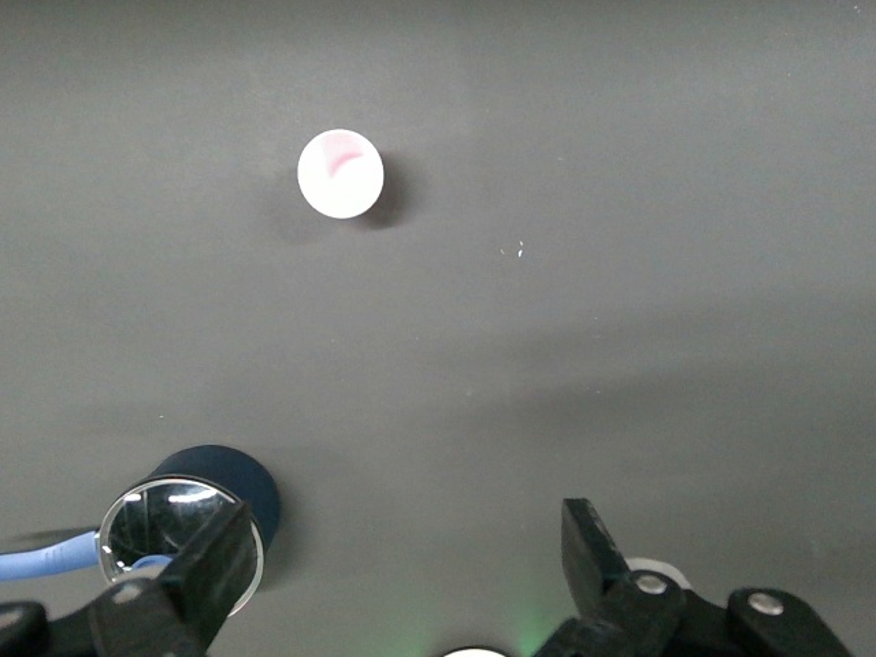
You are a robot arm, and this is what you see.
**Hey, could you tell me where the cup sits relative to the gripper camera? Give me x, y, z in cm, with the axes defined as x right, y down, z forward.**
(-9.9, -15.4, 51.4)

